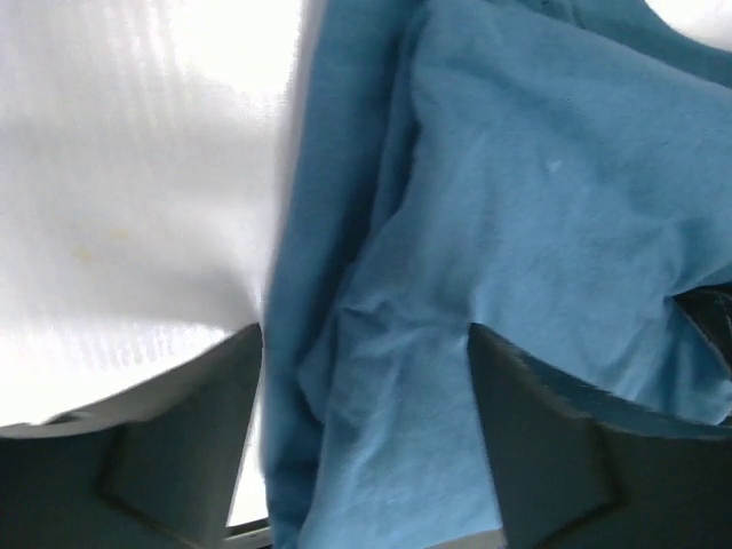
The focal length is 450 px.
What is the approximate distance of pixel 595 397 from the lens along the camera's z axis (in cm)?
8.5

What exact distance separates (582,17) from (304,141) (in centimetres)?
8.9

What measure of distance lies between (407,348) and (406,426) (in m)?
0.031

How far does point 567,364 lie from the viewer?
192 mm

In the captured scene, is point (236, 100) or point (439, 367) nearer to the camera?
point (236, 100)

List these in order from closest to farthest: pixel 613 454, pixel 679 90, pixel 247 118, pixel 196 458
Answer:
pixel 613 454 < pixel 196 458 < pixel 247 118 < pixel 679 90

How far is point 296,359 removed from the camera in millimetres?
153

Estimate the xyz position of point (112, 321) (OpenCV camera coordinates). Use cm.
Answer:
(-7.5, 1.1, 13.2)

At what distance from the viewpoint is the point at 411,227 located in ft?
0.435

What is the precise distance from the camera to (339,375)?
14.8cm

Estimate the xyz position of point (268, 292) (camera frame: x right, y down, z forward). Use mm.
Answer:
(-32, 3, 144)

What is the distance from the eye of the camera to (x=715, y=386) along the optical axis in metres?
0.205

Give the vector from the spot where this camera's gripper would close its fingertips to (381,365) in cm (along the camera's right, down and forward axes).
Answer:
(0.6, 1.0, 0.0)

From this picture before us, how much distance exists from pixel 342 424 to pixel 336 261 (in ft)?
0.182

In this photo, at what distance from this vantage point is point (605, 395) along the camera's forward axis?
86 millimetres

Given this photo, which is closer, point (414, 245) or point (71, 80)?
point (71, 80)

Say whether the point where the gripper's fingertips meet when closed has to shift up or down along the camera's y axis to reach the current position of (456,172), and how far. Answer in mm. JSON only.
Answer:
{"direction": "up", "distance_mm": 49}

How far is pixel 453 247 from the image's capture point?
0.141 metres

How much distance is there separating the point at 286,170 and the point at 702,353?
0.665 feet

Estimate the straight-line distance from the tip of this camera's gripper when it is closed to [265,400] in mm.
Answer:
44

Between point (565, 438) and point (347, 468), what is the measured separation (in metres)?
0.096

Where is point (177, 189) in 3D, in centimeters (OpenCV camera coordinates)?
(-5.0, -2.5, 11.8)

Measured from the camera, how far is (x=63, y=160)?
0.348 ft

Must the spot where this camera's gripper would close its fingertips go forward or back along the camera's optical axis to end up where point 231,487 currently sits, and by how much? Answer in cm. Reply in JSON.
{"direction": "back", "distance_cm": 3.2}

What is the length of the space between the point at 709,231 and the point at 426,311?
11.6cm

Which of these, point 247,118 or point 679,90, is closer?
point 247,118

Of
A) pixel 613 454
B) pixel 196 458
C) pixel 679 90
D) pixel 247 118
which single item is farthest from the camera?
pixel 679 90
